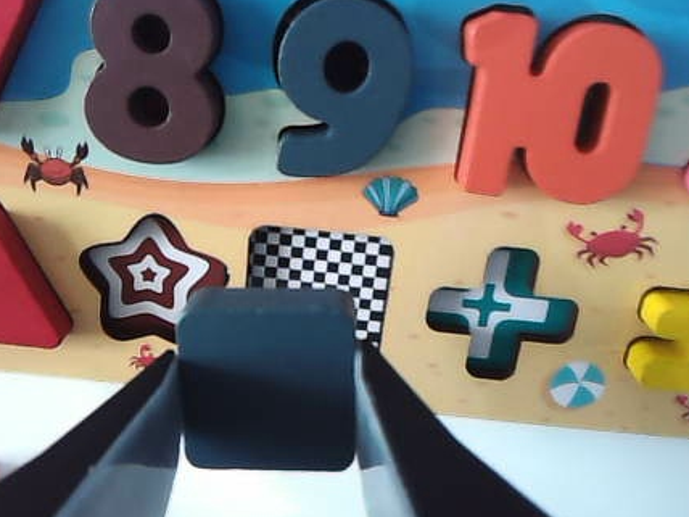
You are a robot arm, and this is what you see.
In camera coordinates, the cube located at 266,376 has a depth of 116 millimetres.
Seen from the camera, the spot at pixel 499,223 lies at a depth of 170 millimetres.
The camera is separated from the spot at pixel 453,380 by 185 millimetres.
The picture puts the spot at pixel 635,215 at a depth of 170 millimetres.
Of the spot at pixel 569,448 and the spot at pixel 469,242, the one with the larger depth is the spot at pixel 569,448.
